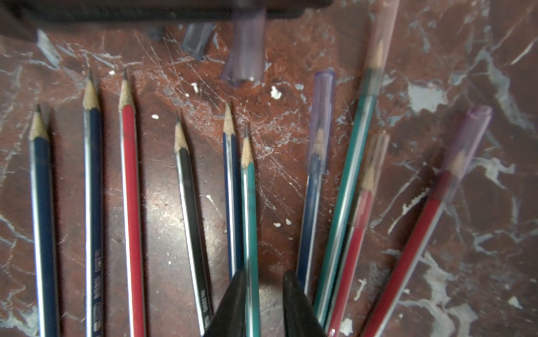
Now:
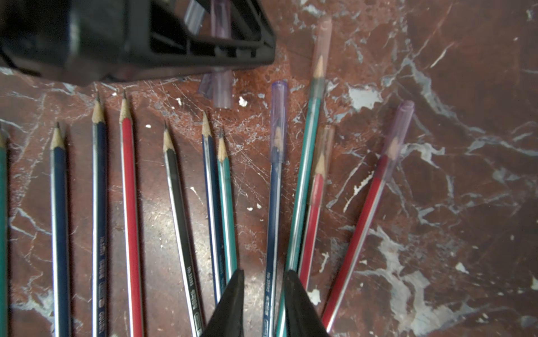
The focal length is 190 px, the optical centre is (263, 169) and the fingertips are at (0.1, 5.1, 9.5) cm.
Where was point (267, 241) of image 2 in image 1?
[298, 265]
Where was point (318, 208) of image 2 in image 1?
[363, 230]
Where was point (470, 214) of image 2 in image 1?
[533, 243]
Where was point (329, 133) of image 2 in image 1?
[384, 141]
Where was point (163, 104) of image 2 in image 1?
[175, 89]
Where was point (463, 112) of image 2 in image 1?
out of view
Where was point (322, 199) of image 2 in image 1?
[368, 220]
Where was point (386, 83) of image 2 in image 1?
[455, 81]
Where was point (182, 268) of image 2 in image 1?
[194, 289]
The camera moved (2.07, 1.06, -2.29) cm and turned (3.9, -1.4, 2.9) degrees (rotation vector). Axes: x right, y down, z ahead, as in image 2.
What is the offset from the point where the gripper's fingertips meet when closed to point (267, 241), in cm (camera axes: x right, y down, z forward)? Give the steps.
In image 1: (298, 265)
Lens distortion: small
Without the rotation = (298, 265) rotated by (-3.9, 1.4, -2.9) degrees = (310, 280)
Shift in x = 310 − 267 = 43 px
Pixels from centre = 310 − 263 = 47 px
Depth = (focal length × move right − pixels from centre × move ahead) ÷ shift = (190 × 2.07 − 47 × (-2.29)) ÷ 43 = (393.3 − (-107.63)) ÷ 43 = 500.93 ÷ 43 = 11.6 cm
Right of the camera ≈ 0.2 cm
Down from the camera ≈ 4.1 cm
From the fingertips = (right, down, depth) − fingertips = (0.2, 4.1, 11.6) − (0.1, 5.1, 9.5) = (0.1, -1.0, 2.1) cm
Is that point where the fingertips would close? no
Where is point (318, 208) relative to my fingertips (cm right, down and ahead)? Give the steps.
In image 1: (363, 230)
Lens distortion: small
Without the rotation = (363, 230) rotated by (-3.9, 1.4, -2.9) degrees = (375, 240)
Shift in x = 375 − 318 = 57 px
Pixels from centre = 375 − 263 = 112 px
Depth = (focal length × move right − pixels from centre × move ahead) ÷ shift = (190 × 2.07 − 112 × (-2.29)) ÷ 57 = (393.3 − (-256.48)) ÷ 57 = 649.78 ÷ 57 = 11.4 cm
Right of the camera = (x − centre x) × depth ÷ focal length = (318 − 263) × 11.4 ÷ 190 = 3.3 cm
Down from the camera = (y − centre y) × depth ÷ focal length = (208 − 169) × 11.4 ÷ 190 = 2.3 cm
From the fingertips = (right, down, depth) − fingertips = (3.3, 2.3, 11.4) − (0.1, 5.1, 9.5) = (3.2, -2.8, 1.9) cm
Is that point where the fingertips would close? no
